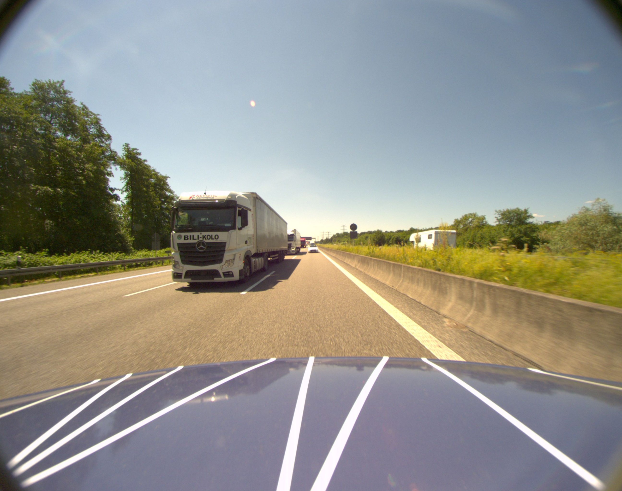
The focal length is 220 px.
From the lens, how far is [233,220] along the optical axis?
901 centimetres

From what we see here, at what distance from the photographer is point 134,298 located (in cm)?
723

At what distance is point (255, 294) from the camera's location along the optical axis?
7.56m

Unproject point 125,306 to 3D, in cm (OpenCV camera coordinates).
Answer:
(-537, 170, 628)

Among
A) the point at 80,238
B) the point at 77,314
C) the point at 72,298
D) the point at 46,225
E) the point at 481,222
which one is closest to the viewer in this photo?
the point at 77,314

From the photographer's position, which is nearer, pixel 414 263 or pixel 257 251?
pixel 414 263

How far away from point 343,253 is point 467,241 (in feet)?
38.3

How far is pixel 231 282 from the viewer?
792cm

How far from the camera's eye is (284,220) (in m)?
21.3

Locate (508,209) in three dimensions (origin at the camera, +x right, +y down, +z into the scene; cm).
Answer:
(3588, -701, 4002)

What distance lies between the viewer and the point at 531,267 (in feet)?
13.7

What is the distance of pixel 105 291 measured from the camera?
8716 mm

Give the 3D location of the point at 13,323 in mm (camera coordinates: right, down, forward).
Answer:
(-7011, 1759, 5119)

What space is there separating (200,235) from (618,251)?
35.9m

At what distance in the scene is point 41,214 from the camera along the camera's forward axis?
20462 mm

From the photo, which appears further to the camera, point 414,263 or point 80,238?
point 80,238

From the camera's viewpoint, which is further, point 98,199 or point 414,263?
point 98,199

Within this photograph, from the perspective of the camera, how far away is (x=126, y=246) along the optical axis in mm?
29687

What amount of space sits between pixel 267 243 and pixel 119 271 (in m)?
11.5

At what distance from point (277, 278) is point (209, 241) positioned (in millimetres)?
3891

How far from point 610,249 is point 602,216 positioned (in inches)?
202

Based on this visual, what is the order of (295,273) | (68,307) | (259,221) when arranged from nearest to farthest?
(68,307)
(259,221)
(295,273)

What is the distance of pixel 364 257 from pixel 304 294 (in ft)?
21.1
